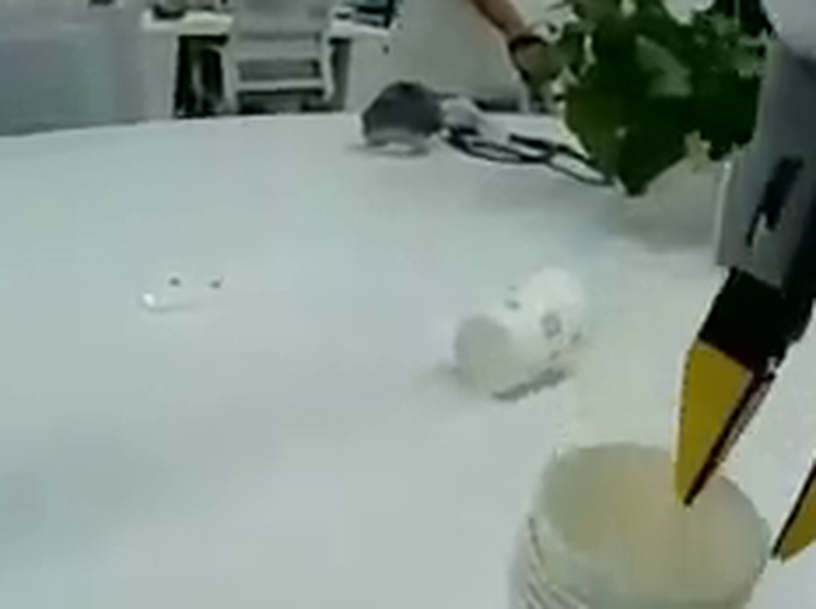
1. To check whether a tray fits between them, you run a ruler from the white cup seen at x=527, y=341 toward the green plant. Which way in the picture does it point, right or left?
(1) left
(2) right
(2) right
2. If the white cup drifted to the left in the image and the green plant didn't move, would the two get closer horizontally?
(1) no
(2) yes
(1) no
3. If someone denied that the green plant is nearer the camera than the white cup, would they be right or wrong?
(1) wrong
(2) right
(2) right
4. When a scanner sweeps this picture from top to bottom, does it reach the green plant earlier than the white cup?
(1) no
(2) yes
(2) yes
